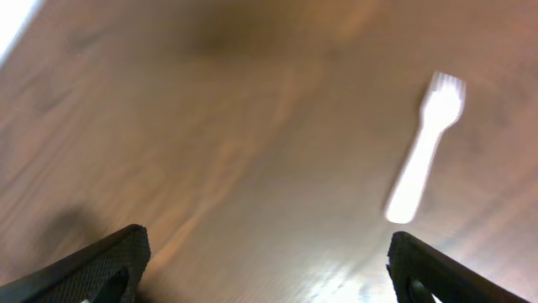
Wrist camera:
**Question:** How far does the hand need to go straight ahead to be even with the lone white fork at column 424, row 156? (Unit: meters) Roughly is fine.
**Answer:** approximately 0.18 meters

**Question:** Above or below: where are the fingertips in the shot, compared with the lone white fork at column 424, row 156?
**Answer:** below

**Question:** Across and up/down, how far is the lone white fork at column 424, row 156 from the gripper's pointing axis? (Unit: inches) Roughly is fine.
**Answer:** 6 inches to the right, then 2 inches down

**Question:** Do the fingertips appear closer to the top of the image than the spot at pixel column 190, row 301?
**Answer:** yes

